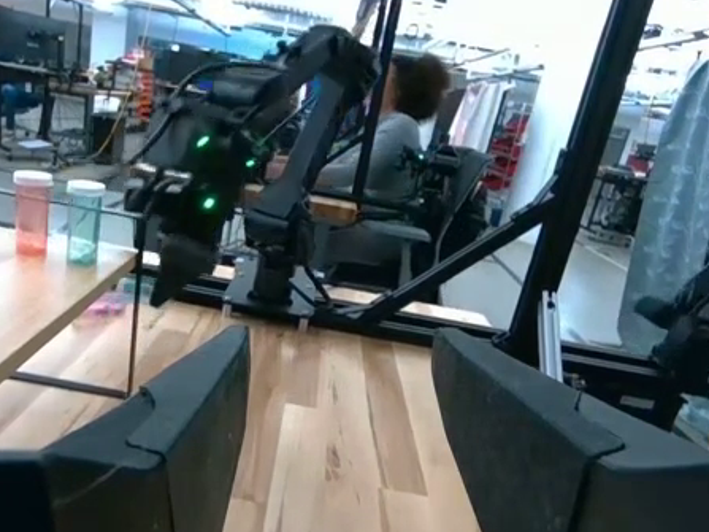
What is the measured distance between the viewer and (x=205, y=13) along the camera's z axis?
14.492 feet

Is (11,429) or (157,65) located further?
(157,65)

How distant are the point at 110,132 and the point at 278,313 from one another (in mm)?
4764

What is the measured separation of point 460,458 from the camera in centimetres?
9.4

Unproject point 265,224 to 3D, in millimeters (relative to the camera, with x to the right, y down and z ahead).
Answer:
(-115, -53, 649)

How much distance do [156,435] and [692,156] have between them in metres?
3.037

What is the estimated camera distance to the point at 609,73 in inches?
25.25

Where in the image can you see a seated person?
(405,124)

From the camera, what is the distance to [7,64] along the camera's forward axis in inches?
169.84

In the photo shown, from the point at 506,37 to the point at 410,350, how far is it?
13.734 feet

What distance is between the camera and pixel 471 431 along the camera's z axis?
0.089 meters

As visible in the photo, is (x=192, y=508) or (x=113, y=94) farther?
(x=113, y=94)

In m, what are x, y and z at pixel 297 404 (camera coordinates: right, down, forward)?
(-0.061, 0.145, 0.539)

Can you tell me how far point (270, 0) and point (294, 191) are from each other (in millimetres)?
4431

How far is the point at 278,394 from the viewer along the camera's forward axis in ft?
1.794

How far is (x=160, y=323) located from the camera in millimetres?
647

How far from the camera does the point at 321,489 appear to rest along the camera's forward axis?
1.395ft

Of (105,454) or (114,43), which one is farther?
(114,43)
